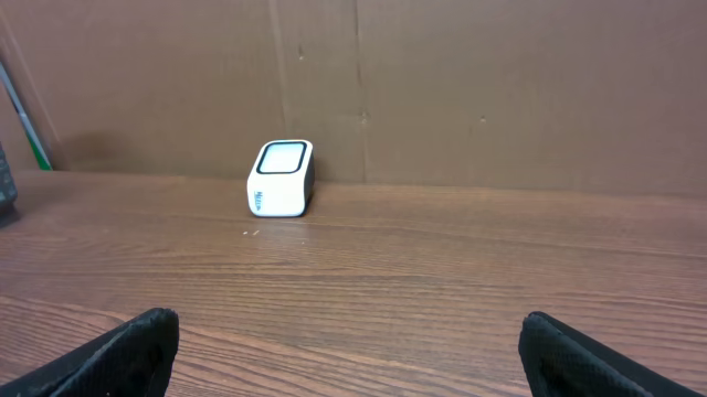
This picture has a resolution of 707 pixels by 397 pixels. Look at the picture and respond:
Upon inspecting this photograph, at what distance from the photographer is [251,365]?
309mm

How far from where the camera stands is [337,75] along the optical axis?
1.965ft

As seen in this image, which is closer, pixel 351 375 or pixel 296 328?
pixel 351 375

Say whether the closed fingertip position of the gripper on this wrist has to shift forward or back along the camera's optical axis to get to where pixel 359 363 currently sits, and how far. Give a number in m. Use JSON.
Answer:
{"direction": "forward", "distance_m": 0.209}

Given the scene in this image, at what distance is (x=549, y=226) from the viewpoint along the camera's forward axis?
0.483 metres

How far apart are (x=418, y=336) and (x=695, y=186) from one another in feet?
1.674

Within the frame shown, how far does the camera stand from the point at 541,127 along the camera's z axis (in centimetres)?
54.8

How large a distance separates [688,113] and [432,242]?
0.399m

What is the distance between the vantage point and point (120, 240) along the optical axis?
0.525 m

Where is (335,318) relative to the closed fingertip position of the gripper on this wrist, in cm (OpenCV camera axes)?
(-1.5, 8.5, 26.0)

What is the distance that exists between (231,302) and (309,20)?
0.445 meters

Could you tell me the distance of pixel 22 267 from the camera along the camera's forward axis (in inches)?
18.73

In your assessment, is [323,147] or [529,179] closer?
[529,179]

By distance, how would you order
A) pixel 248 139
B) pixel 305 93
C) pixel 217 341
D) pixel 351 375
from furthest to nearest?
pixel 248 139, pixel 305 93, pixel 217 341, pixel 351 375

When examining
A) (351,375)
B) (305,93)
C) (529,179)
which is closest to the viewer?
(351,375)

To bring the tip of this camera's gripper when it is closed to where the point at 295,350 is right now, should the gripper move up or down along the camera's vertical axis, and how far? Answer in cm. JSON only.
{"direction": "down", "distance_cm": 10.3}

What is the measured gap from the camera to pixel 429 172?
0.628 m

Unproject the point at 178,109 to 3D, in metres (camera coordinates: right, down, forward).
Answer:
(-0.347, -0.177, 0.720)

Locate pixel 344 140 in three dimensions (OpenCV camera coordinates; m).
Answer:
(-0.011, -0.102, 0.646)

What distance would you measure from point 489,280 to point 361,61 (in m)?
0.388

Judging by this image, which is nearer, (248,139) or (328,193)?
(328,193)

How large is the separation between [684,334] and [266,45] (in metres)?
0.650

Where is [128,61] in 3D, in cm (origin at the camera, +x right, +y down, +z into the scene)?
(-44.0, -27.0, 70.5)

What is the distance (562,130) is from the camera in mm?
541

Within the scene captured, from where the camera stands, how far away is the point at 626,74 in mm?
490

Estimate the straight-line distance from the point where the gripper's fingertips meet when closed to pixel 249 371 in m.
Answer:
0.253

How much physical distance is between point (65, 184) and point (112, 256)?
41.1 cm
